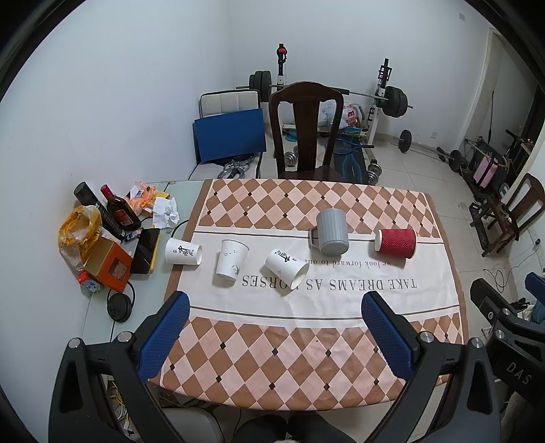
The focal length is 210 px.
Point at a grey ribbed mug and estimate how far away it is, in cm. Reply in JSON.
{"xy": [328, 235], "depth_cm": 48.7}
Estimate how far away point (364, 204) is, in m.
0.632
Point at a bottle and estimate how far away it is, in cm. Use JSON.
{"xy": [118, 207], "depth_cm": 50.9}
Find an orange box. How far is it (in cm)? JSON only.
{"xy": [108, 263], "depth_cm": 41.4}
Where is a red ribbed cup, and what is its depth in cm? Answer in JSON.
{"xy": [390, 242], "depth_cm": 48.2}
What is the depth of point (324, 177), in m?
1.197
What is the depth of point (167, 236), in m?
0.583
